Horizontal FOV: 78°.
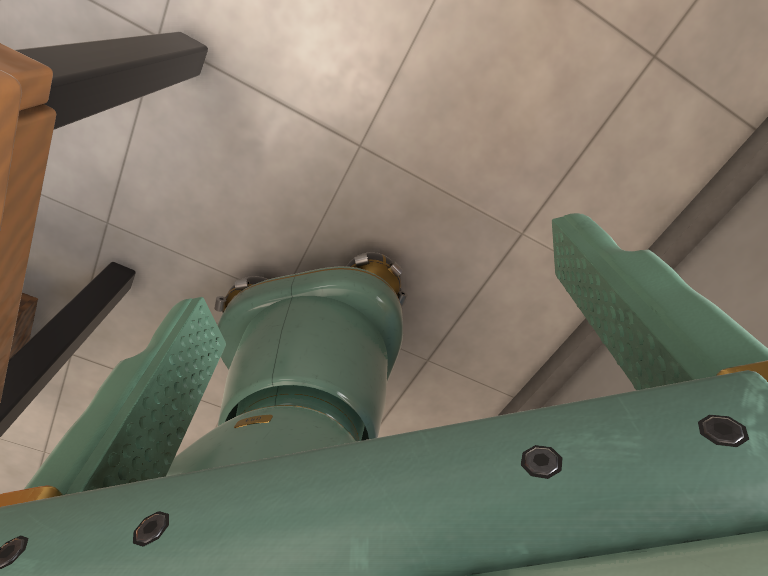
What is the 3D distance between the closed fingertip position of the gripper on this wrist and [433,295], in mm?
1256

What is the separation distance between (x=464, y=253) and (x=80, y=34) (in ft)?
3.426

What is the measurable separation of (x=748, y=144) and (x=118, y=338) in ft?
5.942

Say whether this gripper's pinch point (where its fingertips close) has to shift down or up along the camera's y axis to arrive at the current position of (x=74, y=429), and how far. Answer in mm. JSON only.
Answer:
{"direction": "down", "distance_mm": 32}

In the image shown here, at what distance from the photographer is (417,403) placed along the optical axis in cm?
161.5

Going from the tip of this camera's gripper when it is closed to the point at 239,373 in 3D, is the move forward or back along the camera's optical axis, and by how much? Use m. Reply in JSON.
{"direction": "forward", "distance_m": 0.781}

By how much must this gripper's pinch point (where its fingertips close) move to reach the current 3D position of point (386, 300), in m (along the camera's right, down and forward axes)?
(0.008, 0.030, 0.962)

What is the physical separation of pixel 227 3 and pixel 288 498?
119.6 centimetres

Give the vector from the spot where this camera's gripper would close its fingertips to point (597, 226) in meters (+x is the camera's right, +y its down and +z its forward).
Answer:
(0.061, -0.016, -0.022)

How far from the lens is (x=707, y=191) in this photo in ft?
4.033

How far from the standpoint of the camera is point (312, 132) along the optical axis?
115.8 centimetres

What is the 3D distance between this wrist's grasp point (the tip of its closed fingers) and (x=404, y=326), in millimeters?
1308

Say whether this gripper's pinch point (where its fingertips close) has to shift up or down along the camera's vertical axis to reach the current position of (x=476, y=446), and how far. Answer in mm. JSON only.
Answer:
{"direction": "down", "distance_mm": 21}

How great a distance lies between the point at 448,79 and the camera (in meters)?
1.104

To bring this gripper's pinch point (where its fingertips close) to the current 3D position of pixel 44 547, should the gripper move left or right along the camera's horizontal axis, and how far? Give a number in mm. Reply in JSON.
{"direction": "left", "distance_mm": 43}

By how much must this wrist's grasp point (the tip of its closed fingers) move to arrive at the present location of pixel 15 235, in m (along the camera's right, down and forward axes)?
(-0.416, -0.059, 0.386)

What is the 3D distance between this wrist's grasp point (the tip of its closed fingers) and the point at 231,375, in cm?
89.0

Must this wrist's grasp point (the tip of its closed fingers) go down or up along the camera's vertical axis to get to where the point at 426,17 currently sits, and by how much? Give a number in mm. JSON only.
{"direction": "up", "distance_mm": 591}

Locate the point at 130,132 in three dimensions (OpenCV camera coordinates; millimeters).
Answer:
(-614, -376, 1151)

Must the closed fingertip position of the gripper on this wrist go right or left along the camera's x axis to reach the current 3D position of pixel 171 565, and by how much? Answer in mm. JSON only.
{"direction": "left", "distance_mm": 23}
